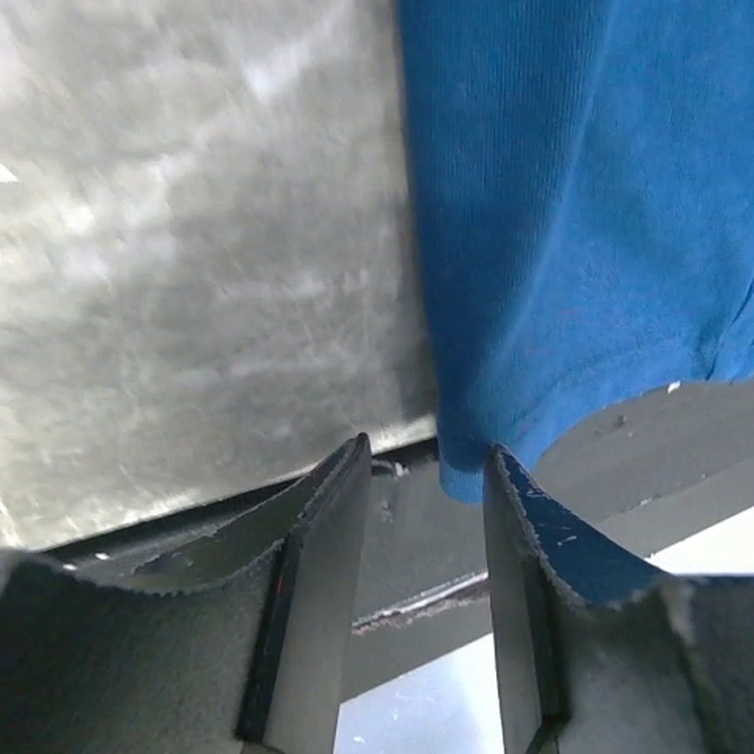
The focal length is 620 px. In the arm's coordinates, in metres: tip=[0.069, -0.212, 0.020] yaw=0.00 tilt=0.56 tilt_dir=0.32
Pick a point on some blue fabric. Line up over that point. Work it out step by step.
Blue fabric: pixel (643, 172)
Going straight down, the gripper lands at: (399, 418)
Offset right in the image: about 0.063 m
Offset up in the image: about 0.055 m
Image right, in the arm's axes = (cos(yaw), sin(yaw)) = (cos(0.00), sin(0.00)) = (1.000, 0.000)
Image up, in the arm's axes = (-sin(yaw), cos(yaw)) = (0.000, 1.000)
Move = offset right * image right + offset up * image up = 0.063 * (1.000, 0.000) + 0.055 * (0.000, 1.000) = (0.063, 0.055) m
Target = tip + move = (0.069, -0.212) + (0.063, 0.055) = (0.132, -0.157) m
Distance to move = sqrt(0.063^2 + 0.055^2) = 0.084 m
Lined up before moving (within 0.02 m)? 0.084 >= 0.02, so no
